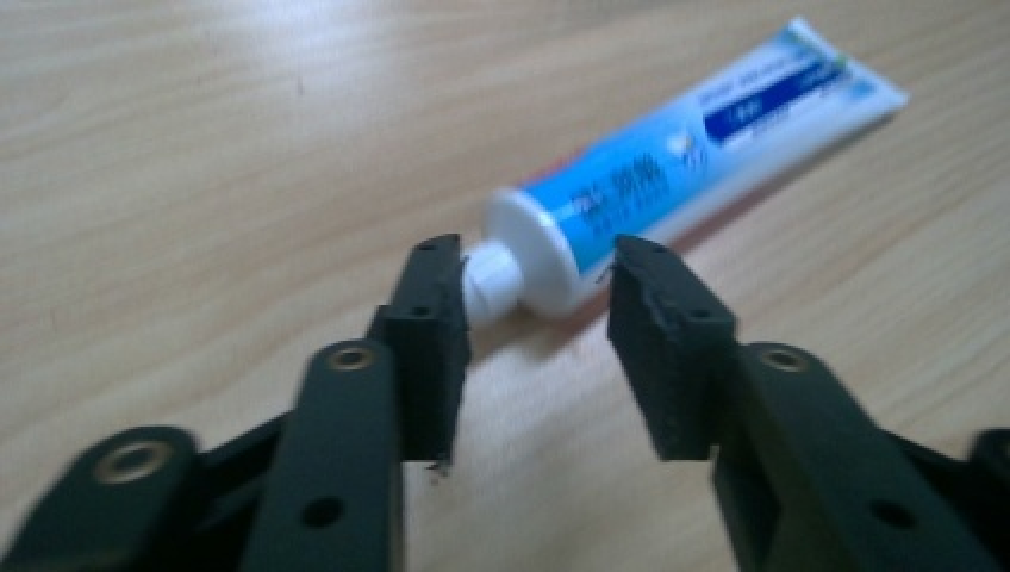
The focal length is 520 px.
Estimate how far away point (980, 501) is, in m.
0.060
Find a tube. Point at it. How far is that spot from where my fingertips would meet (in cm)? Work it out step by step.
Where the fingertips would meet: pixel (527, 263), depth ≈ 10.8 cm
Tube: pixel (794, 96), depth ≈ 18.2 cm
Ahead = object depth − fingertip depth = 18.2 − 10.8 = 7.4 cm
Right of the fingertips ≈ 9.8 cm
Down from the fingertips ≈ -6.3 cm
Total distance = √(ahead² + right² + down²) = √(7.4² + 9.8² + (-6.3)²) = 13.8 cm
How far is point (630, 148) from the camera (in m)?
0.146
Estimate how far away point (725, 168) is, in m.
0.158
